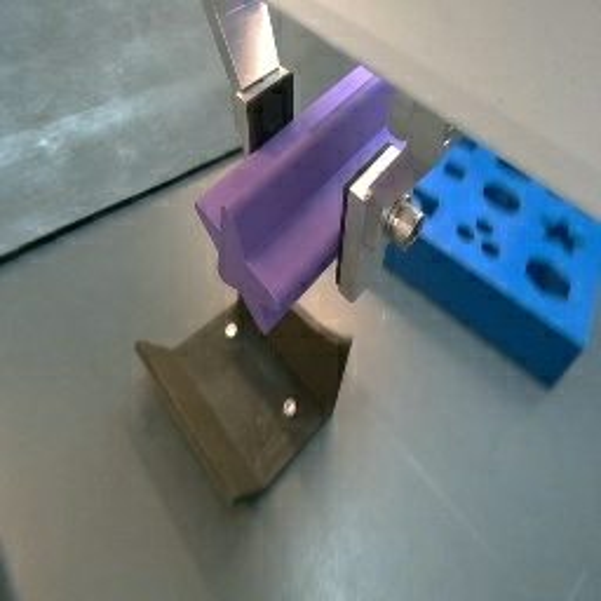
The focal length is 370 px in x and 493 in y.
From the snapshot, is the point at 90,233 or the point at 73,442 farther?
the point at 90,233

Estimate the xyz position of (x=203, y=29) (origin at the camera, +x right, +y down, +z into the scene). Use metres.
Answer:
(-0.118, -0.264, 0.471)

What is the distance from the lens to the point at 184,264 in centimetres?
37.5

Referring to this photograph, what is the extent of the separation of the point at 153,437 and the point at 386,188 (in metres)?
0.236

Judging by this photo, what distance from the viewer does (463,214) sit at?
38.7 centimetres

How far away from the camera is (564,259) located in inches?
14.41

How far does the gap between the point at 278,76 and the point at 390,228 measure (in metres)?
0.064

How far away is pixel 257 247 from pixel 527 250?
0.338m

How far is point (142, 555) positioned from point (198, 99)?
15.23 inches

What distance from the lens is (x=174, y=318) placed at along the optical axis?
33.8cm

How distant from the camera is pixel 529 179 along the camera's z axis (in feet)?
1.446

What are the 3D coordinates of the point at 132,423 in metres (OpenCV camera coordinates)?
(-0.124, 0.071, 0.281)

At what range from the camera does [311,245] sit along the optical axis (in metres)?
0.141

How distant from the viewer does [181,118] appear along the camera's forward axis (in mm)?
447

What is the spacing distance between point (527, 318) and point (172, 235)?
35.4cm

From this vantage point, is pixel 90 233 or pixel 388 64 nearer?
pixel 388 64

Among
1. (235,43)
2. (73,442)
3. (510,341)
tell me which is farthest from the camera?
(510,341)

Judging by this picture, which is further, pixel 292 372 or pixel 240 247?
pixel 292 372

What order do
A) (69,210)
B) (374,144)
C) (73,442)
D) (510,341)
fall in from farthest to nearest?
(69,210) → (510,341) → (73,442) → (374,144)

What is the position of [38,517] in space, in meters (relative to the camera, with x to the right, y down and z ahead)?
(-0.169, 0.108, 0.240)

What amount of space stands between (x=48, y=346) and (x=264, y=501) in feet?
0.684

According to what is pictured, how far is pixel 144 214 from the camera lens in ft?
1.339

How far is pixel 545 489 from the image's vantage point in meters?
0.289
